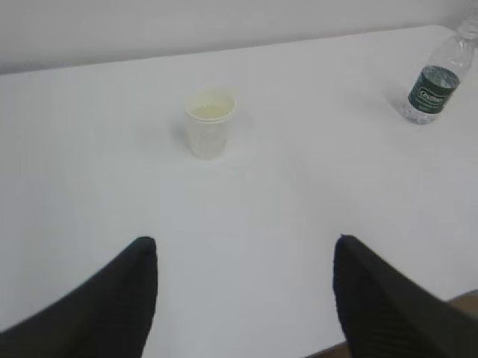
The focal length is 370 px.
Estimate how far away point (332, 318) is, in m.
0.40
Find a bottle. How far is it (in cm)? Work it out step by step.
Location: (441, 77)
Edge pixels: (433, 53), (465, 75)
Apparent span = sqrt((465 - 433)^2 + (75 - 53)^2) = 39 px
Actual span ≈ 5.8 cm
Depth = focal length * actual span / apparent span = 370 * 5.8 / 39 = 55.0 cm
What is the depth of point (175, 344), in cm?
37.0
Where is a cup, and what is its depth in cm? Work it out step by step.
Location: (210, 108)
Edge pixels: (197, 157), (214, 89)
Apparent span = sqrt((214 - 197)^2 + (157 - 89)^2) = 70 px
Actual span ≈ 10.1 cm
Depth = focal length * actual span / apparent span = 370 * 10.1 / 70 = 53.4 cm
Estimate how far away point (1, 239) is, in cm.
43.0
